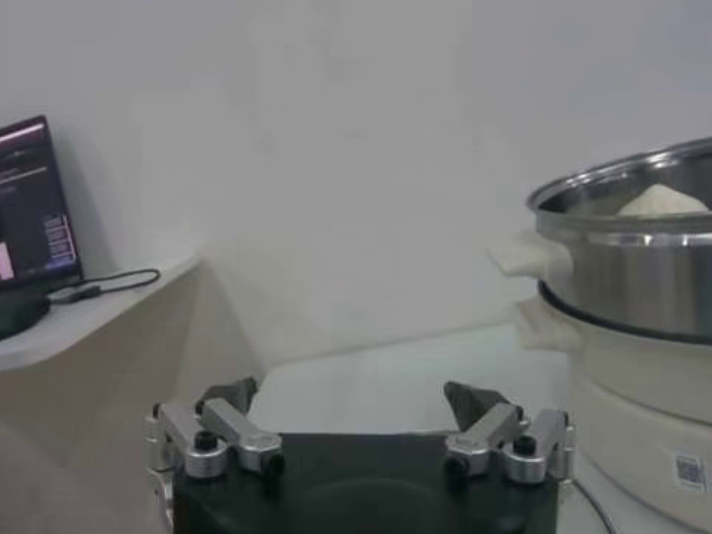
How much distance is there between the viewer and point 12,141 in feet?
2.31

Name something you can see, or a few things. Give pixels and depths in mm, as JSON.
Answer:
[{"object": "steamer", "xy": [684, 278], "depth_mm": 258}]

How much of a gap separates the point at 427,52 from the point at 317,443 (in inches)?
23.40

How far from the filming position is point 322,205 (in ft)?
2.31

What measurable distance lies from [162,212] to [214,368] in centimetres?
26.6

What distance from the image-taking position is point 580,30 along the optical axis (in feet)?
2.01

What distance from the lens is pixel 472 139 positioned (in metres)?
0.66

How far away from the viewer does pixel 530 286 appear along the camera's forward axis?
2.283 ft

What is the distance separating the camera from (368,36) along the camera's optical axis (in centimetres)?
64.2

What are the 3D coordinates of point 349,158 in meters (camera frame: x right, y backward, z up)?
(-0.010, -0.683, 0.153)

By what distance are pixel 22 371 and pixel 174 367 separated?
0.29 meters

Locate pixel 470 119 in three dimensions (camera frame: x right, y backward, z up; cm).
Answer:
(15.2, -65.5, 19.6)

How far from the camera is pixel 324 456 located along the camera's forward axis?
15.8cm

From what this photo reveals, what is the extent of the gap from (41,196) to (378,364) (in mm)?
563

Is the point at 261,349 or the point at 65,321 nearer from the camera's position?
the point at 65,321

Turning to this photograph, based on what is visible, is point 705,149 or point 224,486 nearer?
point 224,486

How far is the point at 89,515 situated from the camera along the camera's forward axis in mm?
907
